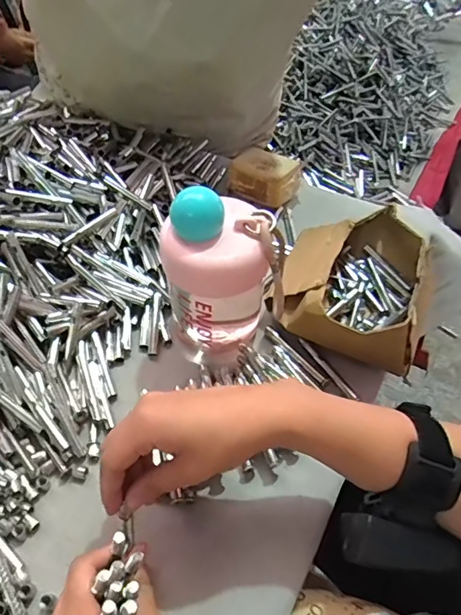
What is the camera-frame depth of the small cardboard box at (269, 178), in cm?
59.2
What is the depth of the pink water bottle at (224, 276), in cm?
40.7
